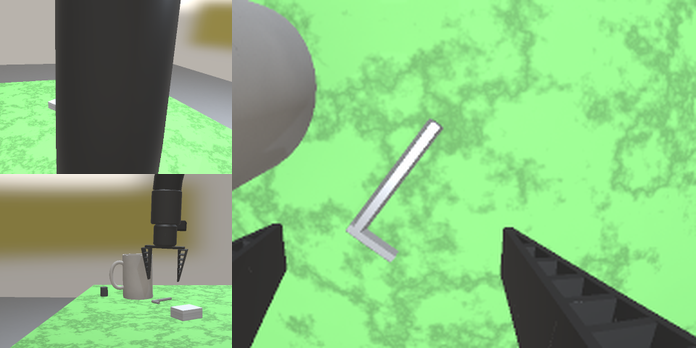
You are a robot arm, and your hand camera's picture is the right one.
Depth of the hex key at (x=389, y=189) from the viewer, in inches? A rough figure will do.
Depth: 7 inches.

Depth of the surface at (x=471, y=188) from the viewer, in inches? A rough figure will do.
Depth: 7 inches.

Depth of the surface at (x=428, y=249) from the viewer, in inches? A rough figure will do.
Depth: 7 inches.

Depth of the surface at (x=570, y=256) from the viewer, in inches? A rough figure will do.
Depth: 7 inches.

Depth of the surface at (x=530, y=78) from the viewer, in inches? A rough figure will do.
Depth: 7 inches.

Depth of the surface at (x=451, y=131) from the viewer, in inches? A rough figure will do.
Depth: 7 inches.

